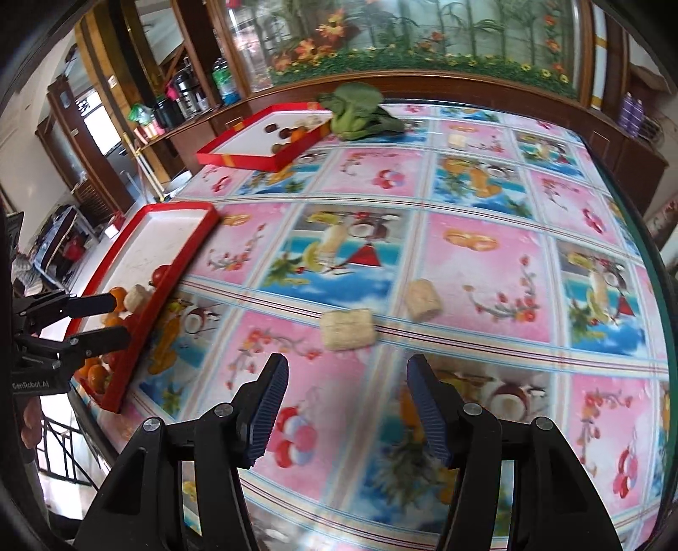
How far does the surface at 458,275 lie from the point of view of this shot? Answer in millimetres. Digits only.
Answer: 210
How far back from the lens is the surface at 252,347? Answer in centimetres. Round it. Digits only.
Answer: 21
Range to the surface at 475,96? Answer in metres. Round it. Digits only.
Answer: 0.82
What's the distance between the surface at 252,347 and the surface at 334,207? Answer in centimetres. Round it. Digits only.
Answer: 18
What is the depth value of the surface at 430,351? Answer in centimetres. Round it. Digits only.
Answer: 18
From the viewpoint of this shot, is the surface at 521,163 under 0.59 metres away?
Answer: yes
